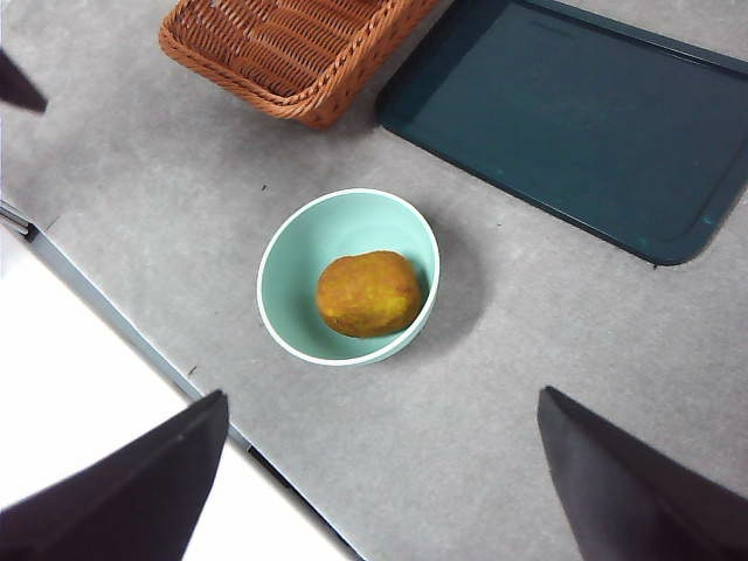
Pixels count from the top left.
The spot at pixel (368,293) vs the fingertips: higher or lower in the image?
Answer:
Higher
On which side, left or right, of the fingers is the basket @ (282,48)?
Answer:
Left
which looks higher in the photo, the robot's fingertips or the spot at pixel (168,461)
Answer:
The robot's fingertips
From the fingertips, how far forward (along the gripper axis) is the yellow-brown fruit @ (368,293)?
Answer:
0.200m
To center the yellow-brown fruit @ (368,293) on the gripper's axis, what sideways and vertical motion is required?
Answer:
Left 0.010m and down 0.056m
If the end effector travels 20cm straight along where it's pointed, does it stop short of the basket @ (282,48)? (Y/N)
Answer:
Y
